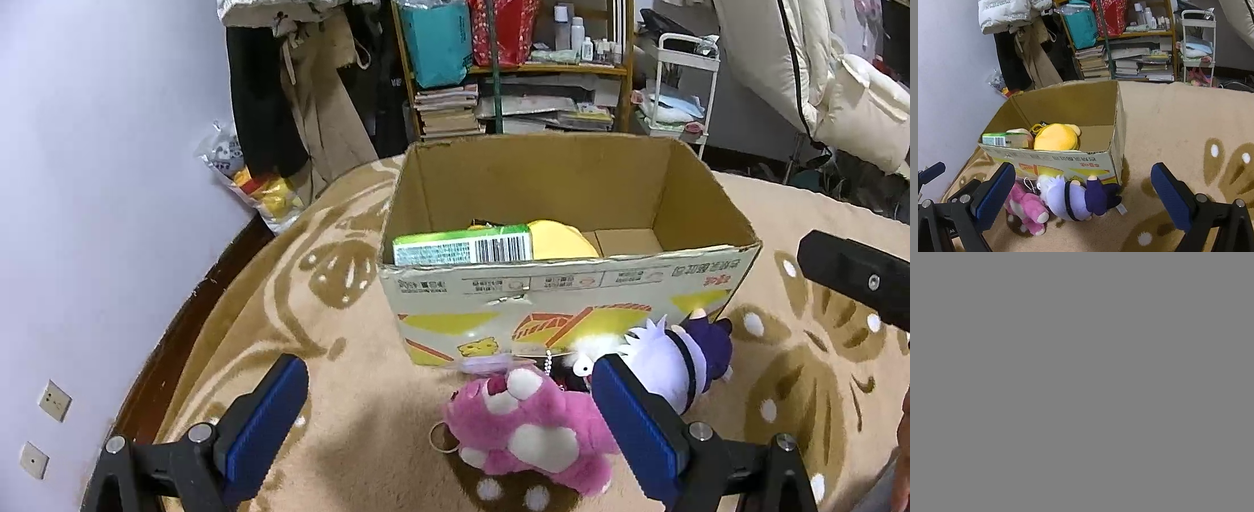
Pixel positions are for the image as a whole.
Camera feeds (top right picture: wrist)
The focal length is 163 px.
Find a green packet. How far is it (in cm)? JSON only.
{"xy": [997, 138], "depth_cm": 24.0}
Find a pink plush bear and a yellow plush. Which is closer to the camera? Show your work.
Pink plush bear: pixel (1028, 208), depth ≈ 20.9 cm
Yellow plush: pixel (1056, 138), depth ≈ 29.9 cm
Compare the depths: 20.9 < 29.9
Closer to the camera: pink plush bear
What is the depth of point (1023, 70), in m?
1.049
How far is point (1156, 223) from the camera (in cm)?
17.8
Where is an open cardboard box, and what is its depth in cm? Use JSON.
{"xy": [1057, 158], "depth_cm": 19.9}
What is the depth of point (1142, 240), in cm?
16.8
